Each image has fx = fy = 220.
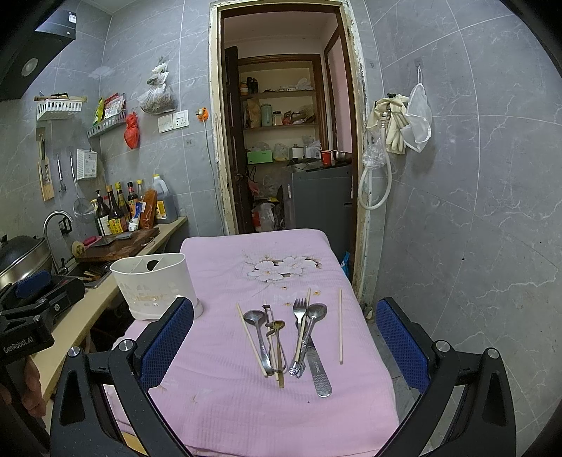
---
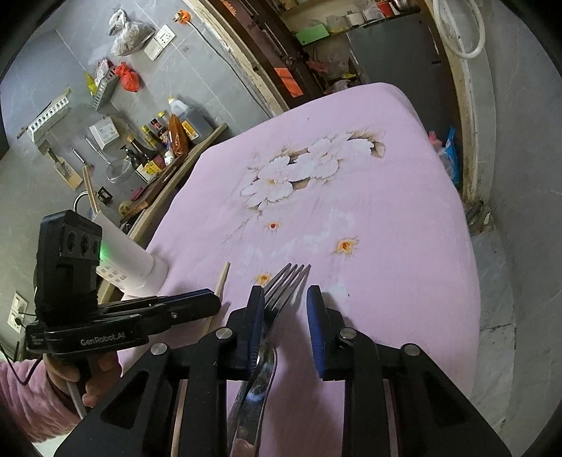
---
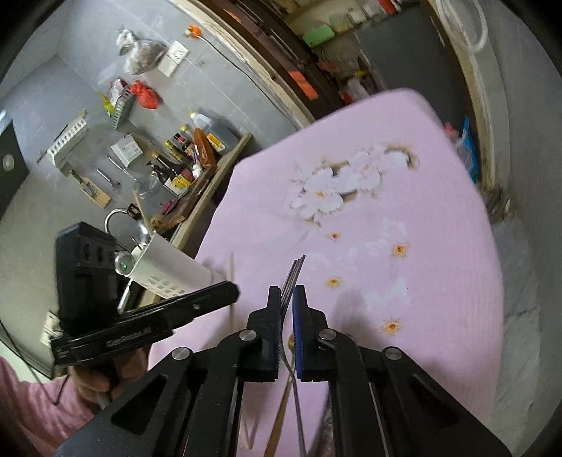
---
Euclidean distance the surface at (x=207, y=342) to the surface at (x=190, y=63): 37.0 in
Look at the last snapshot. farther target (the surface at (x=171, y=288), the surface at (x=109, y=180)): the surface at (x=109, y=180)
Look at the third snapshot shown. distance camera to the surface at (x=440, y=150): 7.2 in
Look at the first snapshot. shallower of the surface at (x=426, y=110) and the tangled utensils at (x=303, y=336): the tangled utensils at (x=303, y=336)
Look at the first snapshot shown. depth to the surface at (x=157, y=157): 36.4 in
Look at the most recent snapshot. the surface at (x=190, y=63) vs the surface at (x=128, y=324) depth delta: 19.7 in
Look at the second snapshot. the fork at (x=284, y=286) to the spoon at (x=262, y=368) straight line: 2.2 in
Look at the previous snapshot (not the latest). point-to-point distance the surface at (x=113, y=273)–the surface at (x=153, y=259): 2.5 in
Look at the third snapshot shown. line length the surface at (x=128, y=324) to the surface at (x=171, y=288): 7.7 in
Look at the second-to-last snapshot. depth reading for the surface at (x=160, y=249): 12.8 in
